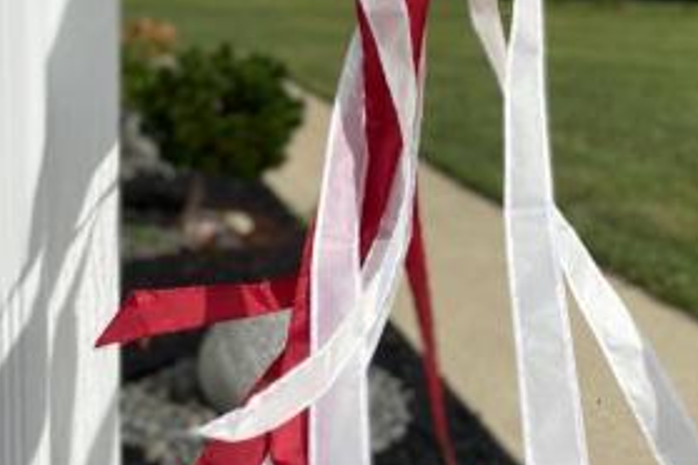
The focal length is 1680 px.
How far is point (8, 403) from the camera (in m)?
1.603
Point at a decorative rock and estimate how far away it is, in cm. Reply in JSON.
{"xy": [238, 356], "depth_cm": 310.1}
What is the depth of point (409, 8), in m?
1.486
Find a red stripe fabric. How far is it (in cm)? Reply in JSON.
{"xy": [381, 96], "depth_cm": 150.9}
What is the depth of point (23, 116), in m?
1.596
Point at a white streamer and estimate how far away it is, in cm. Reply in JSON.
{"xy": [343, 216], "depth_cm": 146.5}
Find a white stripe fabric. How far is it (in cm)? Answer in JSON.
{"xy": [539, 258], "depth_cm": 137.9}
